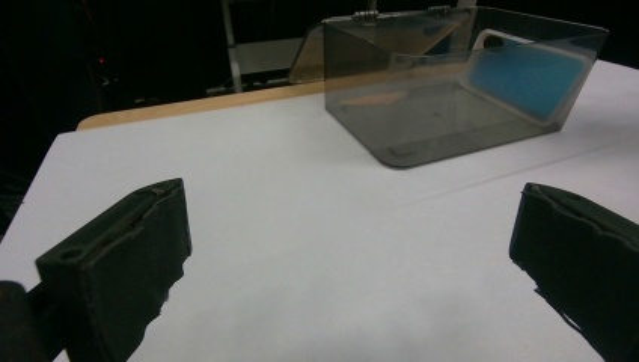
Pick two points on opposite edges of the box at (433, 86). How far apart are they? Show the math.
True size ~ 25.9 cm
Endpoints: (325, 94), (587, 77)
Size in the image = sqrt((587 - 325)**2 + (94 - 77)**2) = 263 px
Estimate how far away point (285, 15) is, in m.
1.76
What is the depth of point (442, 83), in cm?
25.3
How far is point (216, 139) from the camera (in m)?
0.34
